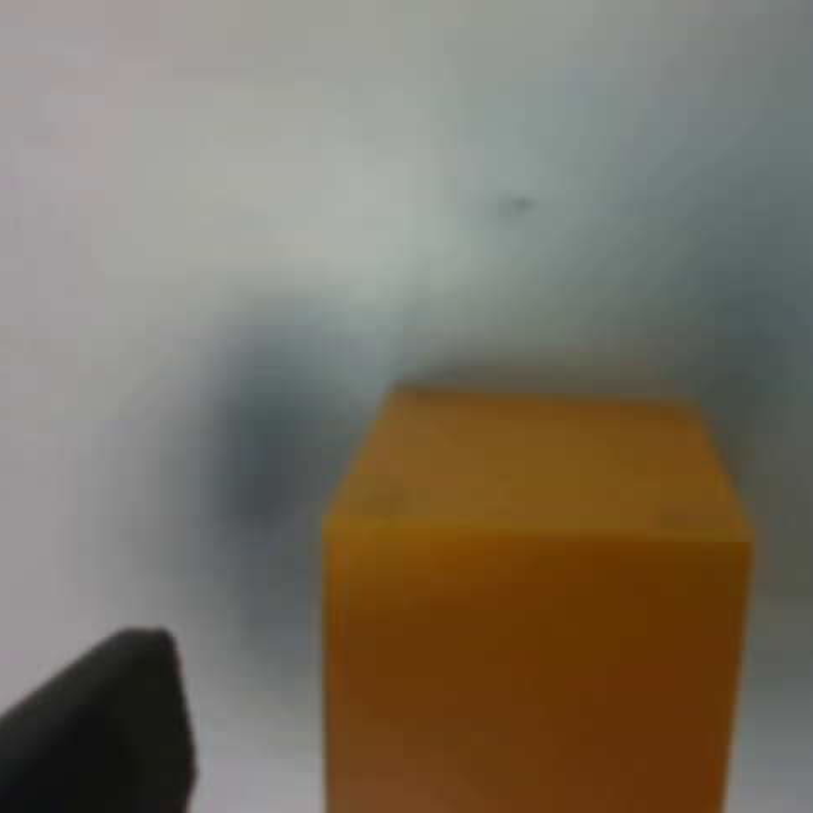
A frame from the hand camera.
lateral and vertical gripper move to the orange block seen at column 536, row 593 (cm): left: 0.5, up: 2.1
